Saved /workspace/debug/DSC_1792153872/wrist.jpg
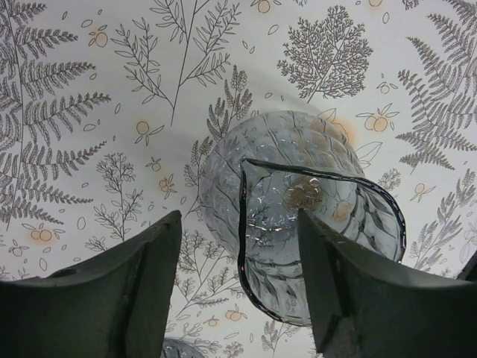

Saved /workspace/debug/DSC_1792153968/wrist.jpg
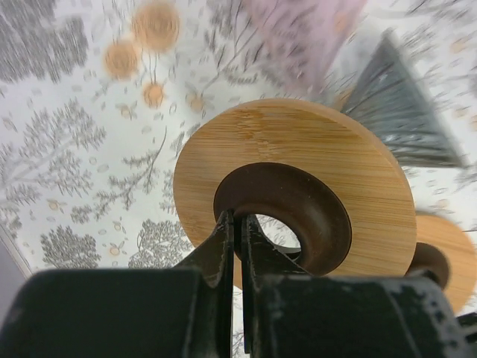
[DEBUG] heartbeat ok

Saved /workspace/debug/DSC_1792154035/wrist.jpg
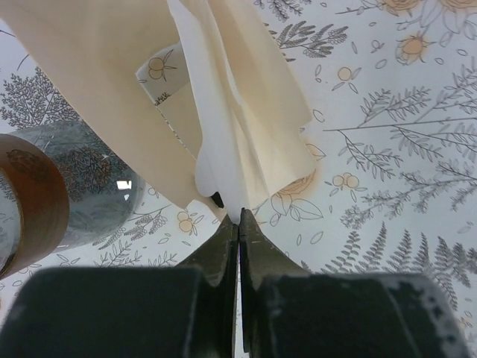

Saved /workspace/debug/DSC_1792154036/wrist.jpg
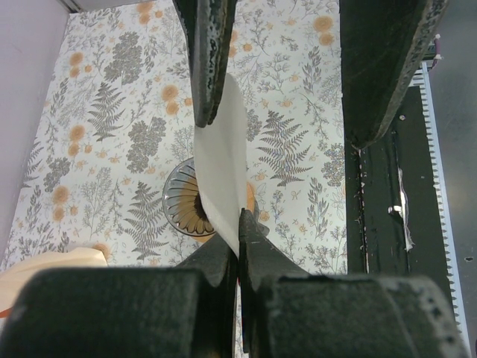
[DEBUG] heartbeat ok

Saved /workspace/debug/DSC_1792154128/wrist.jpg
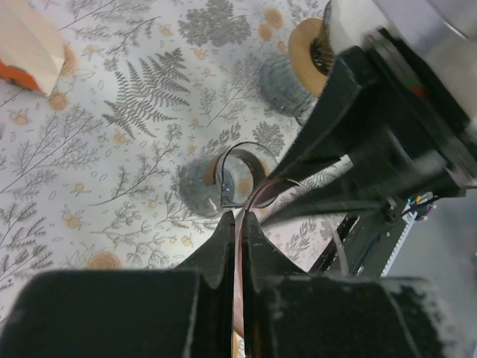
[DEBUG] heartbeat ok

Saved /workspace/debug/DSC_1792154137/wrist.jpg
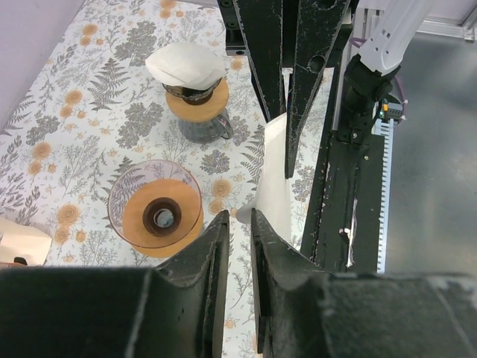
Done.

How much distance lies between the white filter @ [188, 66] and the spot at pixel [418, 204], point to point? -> Estimated: 50.8 centimeters.
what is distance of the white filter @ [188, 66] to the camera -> Depth: 49.7 centimeters.
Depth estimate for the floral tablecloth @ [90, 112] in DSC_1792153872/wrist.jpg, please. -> Around 18.4 centimeters.
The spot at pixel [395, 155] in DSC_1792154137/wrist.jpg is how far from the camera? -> It's roughly 61.1 centimeters from the lens.
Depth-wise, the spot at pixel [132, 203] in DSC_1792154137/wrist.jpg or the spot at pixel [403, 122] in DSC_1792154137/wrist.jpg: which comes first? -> I'd say the spot at pixel [132, 203] in DSC_1792154137/wrist.jpg.
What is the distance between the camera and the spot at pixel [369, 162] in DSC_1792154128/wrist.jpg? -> Somewhere near 16.9 centimeters.
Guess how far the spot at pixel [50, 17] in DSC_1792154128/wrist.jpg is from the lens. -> I'd estimate 36.1 centimeters.
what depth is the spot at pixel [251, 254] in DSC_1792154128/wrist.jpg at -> About 9.0 centimeters from the camera.
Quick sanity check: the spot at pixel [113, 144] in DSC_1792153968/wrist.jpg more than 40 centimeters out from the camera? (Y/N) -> N.
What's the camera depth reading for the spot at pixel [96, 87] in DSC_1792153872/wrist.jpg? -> Roughly 18.0 centimeters.
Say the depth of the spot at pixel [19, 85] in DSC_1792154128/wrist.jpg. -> 33.4 centimeters or so.
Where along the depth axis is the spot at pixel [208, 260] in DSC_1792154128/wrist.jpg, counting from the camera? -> Depth: 8.4 centimeters.
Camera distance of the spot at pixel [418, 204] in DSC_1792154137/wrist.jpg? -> The depth is 57.2 centimeters.
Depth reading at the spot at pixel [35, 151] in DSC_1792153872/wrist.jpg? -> It's 18.8 centimeters away.
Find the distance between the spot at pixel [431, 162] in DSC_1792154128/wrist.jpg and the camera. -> About 12.6 centimeters from the camera.
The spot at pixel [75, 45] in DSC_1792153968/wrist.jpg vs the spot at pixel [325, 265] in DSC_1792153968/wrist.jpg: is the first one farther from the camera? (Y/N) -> Y.
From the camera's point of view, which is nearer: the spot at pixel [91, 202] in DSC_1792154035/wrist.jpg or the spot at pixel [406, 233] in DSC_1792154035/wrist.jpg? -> The spot at pixel [91, 202] in DSC_1792154035/wrist.jpg sits closer.
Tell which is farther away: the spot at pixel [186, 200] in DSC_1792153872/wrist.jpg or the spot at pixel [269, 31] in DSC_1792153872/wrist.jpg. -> The farther one is the spot at pixel [186, 200] in DSC_1792153872/wrist.jpg.
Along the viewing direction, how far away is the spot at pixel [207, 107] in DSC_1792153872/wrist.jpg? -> Around 19.2 centimeters.
